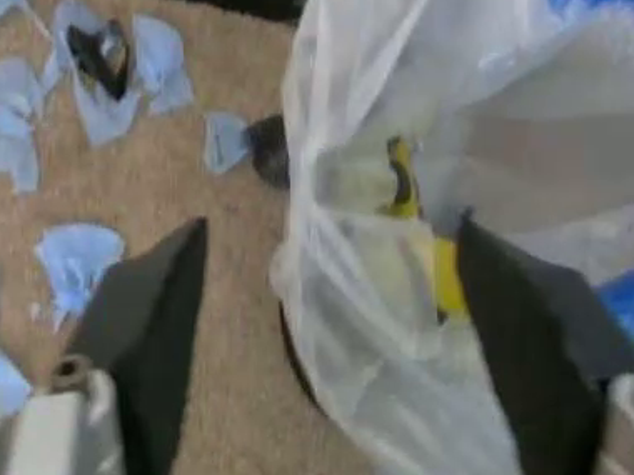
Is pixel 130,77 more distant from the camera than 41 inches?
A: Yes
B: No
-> B
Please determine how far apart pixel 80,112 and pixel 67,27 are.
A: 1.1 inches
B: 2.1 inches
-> B
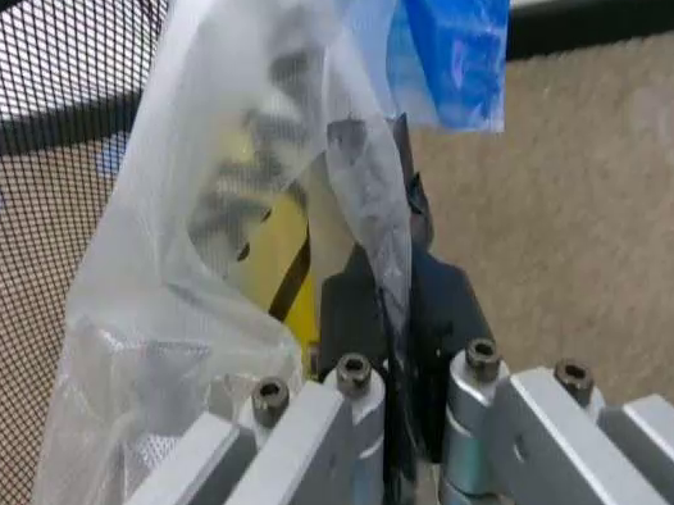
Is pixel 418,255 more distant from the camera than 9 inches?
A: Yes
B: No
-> B
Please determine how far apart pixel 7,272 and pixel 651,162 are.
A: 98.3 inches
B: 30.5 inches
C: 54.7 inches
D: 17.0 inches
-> B
